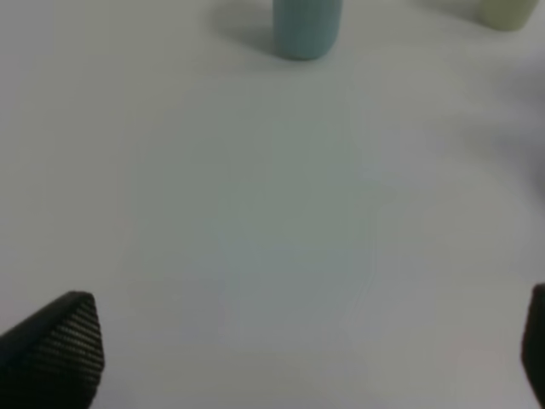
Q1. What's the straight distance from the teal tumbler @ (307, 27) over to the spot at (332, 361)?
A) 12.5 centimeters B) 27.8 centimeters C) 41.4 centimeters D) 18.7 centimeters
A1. B

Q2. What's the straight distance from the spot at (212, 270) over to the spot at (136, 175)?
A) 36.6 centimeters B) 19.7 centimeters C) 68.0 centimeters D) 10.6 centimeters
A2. D

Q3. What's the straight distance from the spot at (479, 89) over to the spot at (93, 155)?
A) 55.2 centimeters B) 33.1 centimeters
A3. B

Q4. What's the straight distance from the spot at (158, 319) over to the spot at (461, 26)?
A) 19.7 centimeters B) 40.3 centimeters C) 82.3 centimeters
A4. B

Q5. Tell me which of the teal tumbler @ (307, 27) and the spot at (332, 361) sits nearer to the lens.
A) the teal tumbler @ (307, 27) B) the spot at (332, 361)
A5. B

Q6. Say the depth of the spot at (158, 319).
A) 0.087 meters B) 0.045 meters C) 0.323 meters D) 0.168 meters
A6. C

